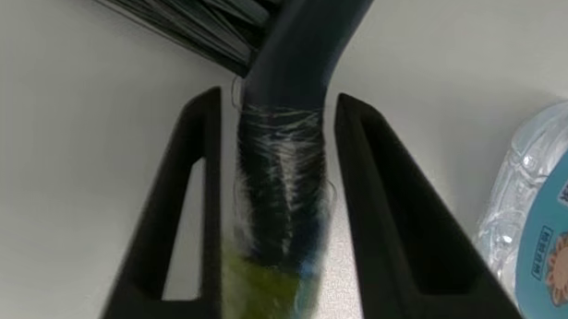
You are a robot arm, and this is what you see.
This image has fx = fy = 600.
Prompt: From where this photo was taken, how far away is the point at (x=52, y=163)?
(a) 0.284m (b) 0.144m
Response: (b)

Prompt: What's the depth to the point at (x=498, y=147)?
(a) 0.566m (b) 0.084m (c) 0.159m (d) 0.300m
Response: (c)

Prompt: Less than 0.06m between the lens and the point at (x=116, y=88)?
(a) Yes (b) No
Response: (b)

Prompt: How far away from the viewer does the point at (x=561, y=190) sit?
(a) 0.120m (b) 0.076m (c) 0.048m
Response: (a)

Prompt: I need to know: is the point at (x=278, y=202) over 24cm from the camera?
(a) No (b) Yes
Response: (a)

